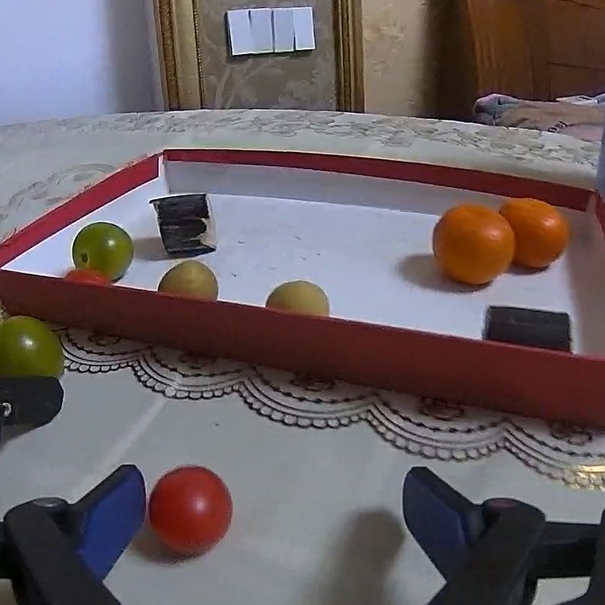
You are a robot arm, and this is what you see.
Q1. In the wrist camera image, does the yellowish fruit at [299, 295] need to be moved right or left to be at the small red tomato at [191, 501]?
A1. left

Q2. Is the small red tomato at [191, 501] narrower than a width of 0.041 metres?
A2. yes

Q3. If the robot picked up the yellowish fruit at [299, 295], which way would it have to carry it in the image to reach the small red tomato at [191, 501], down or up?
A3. down

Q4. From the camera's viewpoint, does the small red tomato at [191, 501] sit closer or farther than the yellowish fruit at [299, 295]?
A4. closer

